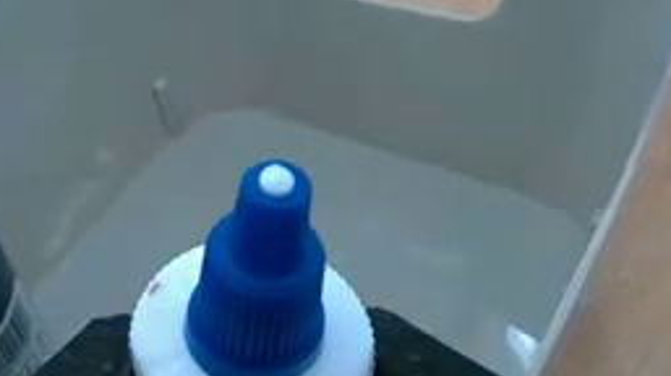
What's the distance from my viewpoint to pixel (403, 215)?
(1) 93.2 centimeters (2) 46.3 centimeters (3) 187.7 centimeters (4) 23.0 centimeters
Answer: 4
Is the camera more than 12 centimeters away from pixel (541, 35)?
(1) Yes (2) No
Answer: 1
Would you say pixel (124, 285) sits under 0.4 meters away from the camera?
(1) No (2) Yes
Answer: 2
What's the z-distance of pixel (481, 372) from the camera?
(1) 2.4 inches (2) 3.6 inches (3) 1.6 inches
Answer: 2
